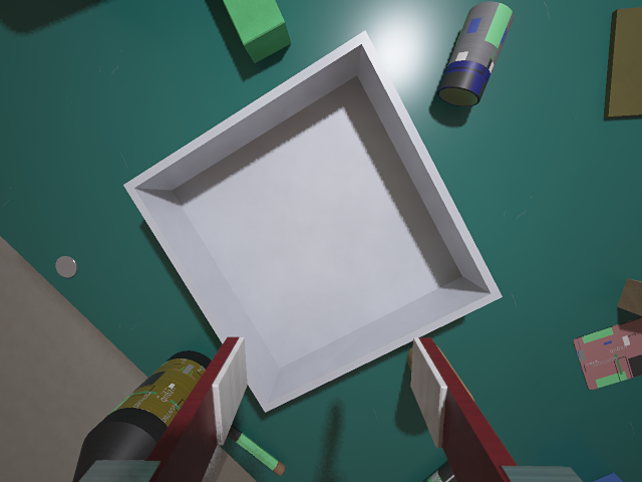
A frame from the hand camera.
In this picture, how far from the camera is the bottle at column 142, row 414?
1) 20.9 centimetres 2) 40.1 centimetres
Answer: 1
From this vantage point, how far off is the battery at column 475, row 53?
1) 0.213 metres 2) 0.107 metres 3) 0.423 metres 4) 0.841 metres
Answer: 1
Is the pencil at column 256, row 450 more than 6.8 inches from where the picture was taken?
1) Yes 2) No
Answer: 1
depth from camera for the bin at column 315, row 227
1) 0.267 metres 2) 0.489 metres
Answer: 1
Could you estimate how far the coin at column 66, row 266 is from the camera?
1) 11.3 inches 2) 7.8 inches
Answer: 1
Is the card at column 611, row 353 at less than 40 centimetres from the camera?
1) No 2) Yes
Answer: 2
